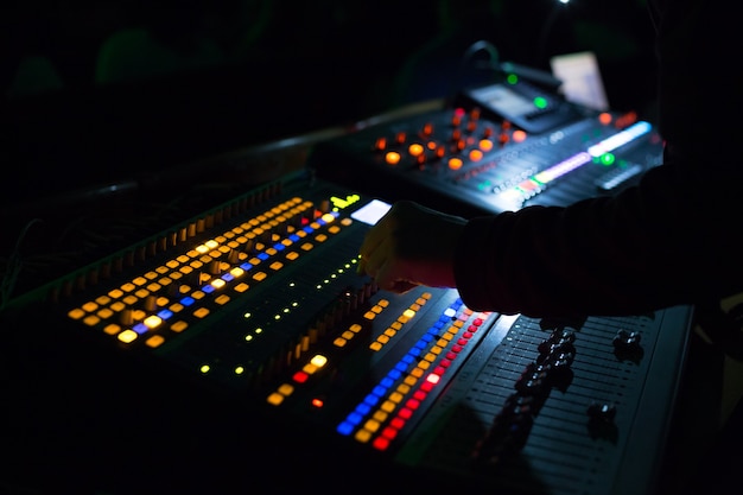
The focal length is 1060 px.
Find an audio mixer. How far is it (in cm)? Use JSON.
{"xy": [490, 159], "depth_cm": 170.1}
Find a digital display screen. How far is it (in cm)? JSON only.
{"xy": [505, 100], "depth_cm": 198.9}
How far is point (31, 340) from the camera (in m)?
1.112
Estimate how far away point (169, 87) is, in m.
1.711
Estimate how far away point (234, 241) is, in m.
1.299
